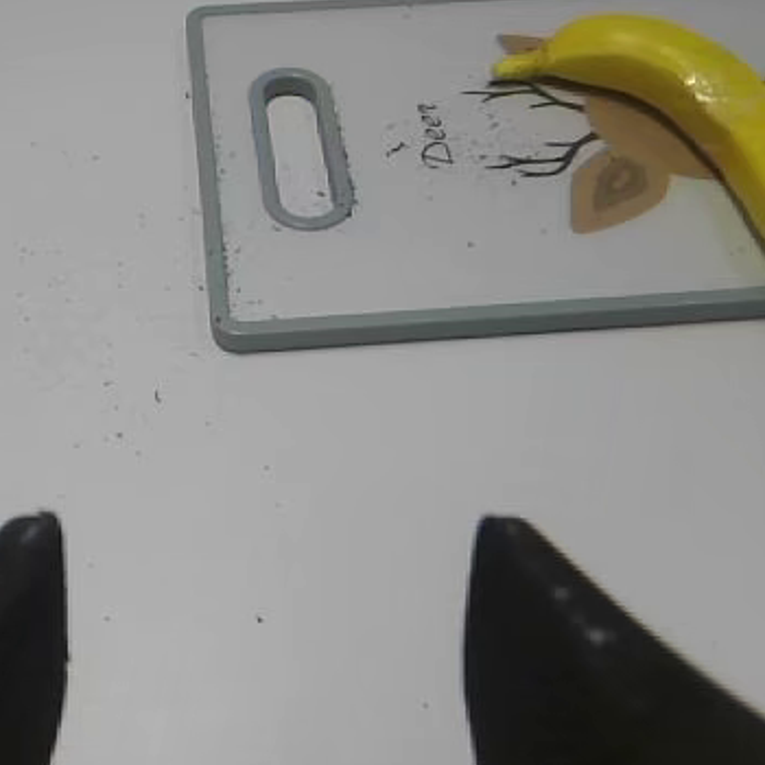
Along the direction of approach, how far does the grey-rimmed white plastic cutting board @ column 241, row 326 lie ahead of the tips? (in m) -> Around 0.299 meters.
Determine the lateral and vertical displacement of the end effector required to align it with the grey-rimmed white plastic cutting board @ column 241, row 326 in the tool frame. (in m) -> Left 0.006 meters, down 0.084 meters.
